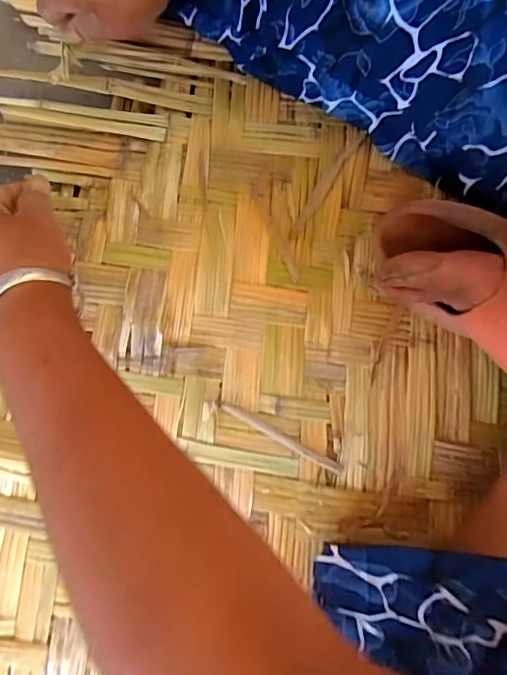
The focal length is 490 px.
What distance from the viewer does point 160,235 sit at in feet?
1.19

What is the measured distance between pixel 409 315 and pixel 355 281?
0.05 metres

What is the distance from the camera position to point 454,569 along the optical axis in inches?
13.10

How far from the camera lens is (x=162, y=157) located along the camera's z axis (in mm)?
362

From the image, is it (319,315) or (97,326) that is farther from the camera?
(319,315)

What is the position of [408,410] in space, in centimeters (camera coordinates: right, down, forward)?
(10.9, 4.9, 39.2)

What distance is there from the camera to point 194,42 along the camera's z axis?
0.38 metres

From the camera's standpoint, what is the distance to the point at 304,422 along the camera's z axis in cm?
37.3

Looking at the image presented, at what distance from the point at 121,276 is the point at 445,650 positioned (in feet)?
0.94

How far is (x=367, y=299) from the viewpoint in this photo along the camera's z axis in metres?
0.39

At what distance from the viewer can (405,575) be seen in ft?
1.13

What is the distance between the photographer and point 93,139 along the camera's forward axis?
14.12 inches

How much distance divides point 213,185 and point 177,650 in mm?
298

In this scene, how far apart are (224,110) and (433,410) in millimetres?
283

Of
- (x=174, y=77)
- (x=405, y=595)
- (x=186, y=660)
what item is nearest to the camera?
(x=186, y=660)

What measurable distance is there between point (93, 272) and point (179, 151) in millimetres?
117

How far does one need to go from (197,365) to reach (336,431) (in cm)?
10.9

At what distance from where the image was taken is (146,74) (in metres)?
0.37

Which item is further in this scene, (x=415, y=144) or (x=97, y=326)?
(x=415, y=144)

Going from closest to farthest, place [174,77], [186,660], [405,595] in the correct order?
[186,660] → [405,595] → [174,77]

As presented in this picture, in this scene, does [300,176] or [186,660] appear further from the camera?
[300,176]

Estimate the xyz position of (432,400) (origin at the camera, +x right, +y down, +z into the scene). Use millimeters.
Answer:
(127, 42, 396)

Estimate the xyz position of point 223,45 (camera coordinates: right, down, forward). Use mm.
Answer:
(-25, -245, 376)
